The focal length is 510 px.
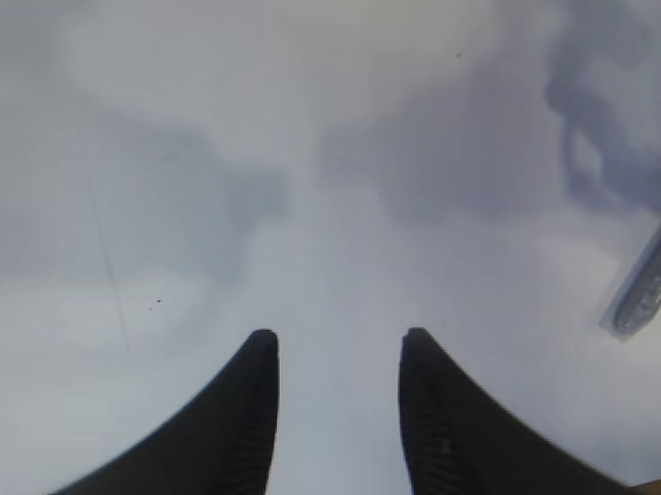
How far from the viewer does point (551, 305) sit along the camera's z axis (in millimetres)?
237

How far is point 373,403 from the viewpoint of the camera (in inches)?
8.98

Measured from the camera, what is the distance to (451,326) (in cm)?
23.1

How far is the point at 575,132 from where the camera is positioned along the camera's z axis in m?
0.231

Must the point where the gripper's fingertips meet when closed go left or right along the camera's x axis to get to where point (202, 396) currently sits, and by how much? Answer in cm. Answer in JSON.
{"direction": "left", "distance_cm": 2.4}

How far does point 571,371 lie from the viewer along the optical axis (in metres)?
0.241

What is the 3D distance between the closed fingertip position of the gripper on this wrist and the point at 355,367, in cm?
11.0

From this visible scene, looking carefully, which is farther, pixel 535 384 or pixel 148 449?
pixel 535 384

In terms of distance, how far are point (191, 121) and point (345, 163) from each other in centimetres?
6.6

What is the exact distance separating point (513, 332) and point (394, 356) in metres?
0.057

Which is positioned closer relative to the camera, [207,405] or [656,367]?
[207,405]

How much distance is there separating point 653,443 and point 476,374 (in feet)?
0.325

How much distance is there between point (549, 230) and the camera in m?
0.233

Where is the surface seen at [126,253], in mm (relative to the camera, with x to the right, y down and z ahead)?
(-83, 9, 207)

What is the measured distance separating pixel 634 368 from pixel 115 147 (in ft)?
0.835

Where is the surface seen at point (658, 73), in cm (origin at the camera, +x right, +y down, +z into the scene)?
(14.9, -7.2, 23.3)

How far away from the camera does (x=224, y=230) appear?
21.3cm

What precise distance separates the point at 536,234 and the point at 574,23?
0.311ft

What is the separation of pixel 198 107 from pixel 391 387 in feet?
0.481

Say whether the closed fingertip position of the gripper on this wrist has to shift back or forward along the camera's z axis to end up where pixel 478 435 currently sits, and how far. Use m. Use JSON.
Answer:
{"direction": "back", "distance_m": 0.045}

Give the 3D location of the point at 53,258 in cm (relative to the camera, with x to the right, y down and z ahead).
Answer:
(-11.0, 1.1, 20.3)

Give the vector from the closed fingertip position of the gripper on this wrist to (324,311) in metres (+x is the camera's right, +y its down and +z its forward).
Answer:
(-0.005, 0.004, 0.101)

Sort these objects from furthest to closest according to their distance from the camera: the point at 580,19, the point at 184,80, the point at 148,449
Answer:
the point at 580,19 > the point at 184,80 > the point at 148,449

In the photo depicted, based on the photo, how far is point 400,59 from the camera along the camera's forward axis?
0.217 m

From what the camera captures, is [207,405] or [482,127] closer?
[207,405]

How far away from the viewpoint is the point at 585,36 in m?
0.228

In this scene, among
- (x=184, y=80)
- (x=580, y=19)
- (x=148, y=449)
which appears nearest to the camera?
(x=148, y=449)
